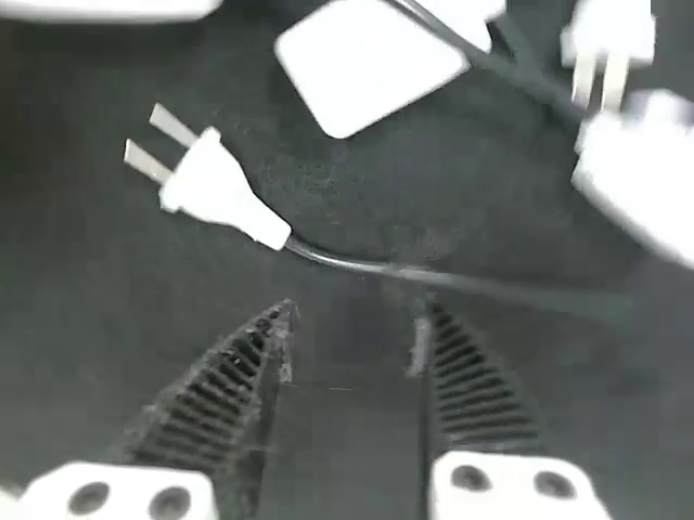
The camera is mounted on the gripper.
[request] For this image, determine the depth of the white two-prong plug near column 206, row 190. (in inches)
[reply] Looks like 6.3 in.
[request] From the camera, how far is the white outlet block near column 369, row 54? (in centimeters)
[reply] I'd estimate 14.5 cm.
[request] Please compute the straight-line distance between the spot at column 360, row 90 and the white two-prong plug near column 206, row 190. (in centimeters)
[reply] Best guess: 5.9 cm.
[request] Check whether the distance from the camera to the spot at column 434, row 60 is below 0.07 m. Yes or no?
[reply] no
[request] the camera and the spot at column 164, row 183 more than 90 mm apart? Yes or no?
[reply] yes
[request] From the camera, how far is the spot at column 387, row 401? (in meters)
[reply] About 0.199 m from the camera.
